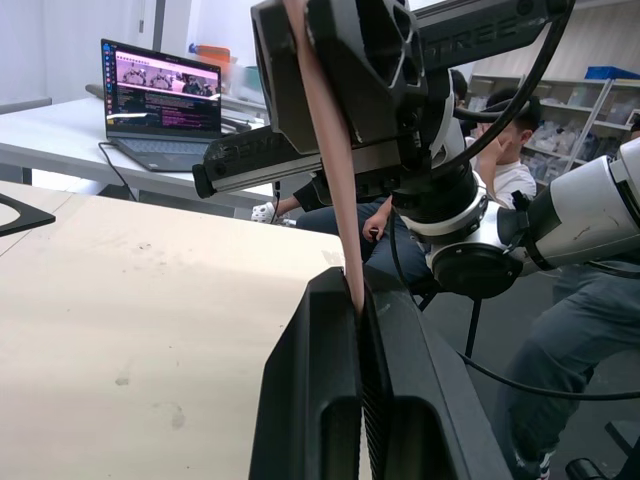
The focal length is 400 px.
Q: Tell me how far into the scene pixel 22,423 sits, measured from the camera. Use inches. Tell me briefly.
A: Somewhere near 9.5 inches.
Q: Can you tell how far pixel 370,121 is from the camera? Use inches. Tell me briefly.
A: 3.2 inches.
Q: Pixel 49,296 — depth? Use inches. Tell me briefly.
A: The camera is 14.2 inches from pixel 49,296.
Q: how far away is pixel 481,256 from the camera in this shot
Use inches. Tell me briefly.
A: Pixel 481,256 sits about 11.6 inches away.
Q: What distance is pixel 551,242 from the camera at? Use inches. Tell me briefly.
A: Close to 11.1 inches.
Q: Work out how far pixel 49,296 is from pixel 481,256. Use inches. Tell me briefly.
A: Estimated: 14.9 inches.
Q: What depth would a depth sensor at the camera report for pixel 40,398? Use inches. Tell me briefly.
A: It's 10.3 inches away.
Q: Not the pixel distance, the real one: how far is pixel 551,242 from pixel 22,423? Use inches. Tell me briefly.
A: Somewhere around 14.7 inches.
